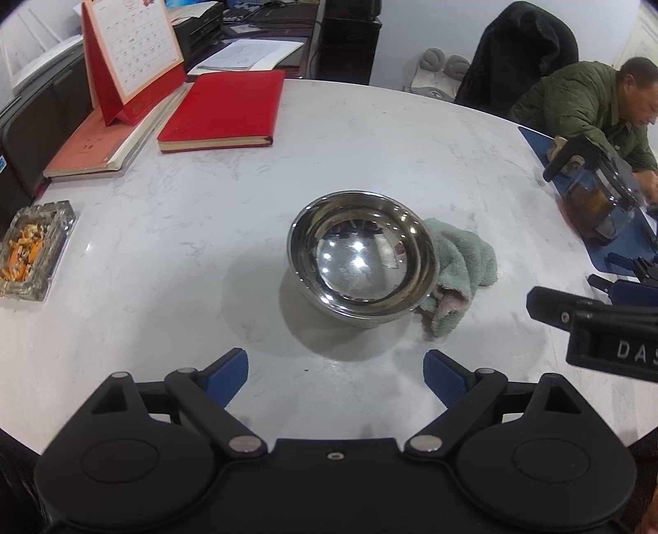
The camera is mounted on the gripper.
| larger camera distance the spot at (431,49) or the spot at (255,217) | the spot at (431,49) |
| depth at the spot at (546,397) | 2.8 in |
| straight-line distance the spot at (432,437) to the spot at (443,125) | 21.5 in |
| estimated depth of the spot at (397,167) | 15.5 in |
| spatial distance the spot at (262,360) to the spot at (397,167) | 11.9 in |
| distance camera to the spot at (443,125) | 18.6 in |
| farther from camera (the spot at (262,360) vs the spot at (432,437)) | the spot at (262,360) |
